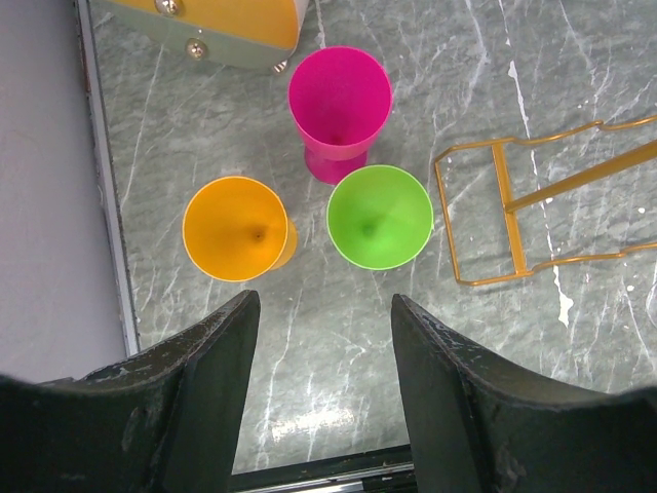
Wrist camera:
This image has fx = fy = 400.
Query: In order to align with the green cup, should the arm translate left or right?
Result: right
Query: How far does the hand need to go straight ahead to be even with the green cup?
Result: ~20.7 centimetres
